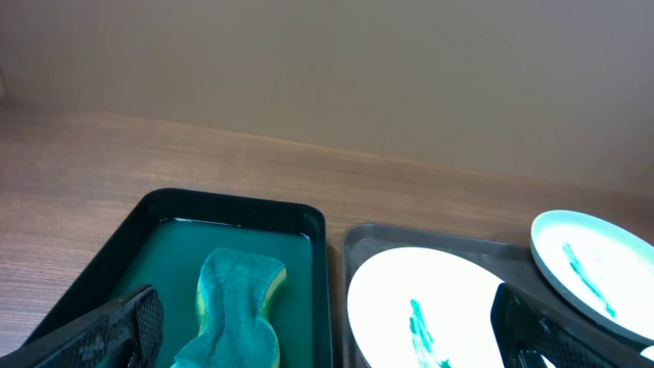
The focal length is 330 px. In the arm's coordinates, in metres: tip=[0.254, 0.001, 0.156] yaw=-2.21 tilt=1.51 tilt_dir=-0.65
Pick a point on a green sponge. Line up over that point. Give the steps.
Green sponge: at (235, 342)
Spot straight below the gripper: below the image
Gap right in the image ~ -0.039 m
Gap up in the image ~ 0.076 m
Image right, in the arm's axes = (cos(yaw), sin(yaw)) = (cos(-2.21), sin(-2.21)) = (-0.597, -0.803)
Image up, in the arm's axes = (-sin(yaw), cos(yaw)) = (0.803, -0.597)
Move = gap right * image right + gap up * image up = -0.039 * (-0.597, -0.803) + 0.076 * (0.803, -0.597) = (0.084, -0.014) m
Target = tip + move = (0.254, 0.001) + (0.084, -0.014) = (0.338, -0.013) m
Length of the move = sqrt(0.084**2 + (-0.014)**2) = 0.085 m
Lined up to begin with (within 0.02 m)? 0.085 >= 0.02, so no
